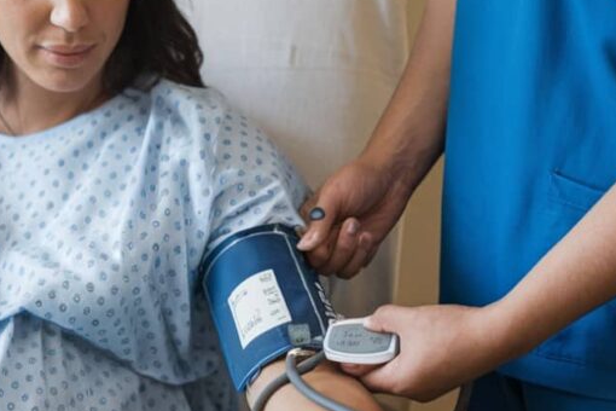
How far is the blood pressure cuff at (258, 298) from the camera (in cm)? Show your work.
Endpoints: (231, 235), (284, 359)
True size ≈ 13.8 cm
Apparent size = √((284 − 231)² + (359 − 235)²) = 135 px
Focal length ≈ 1330 px
Depth = focal length × true size ÷ apparent size = 1330 × 13.8 ÷ 135 = 136.0 cm
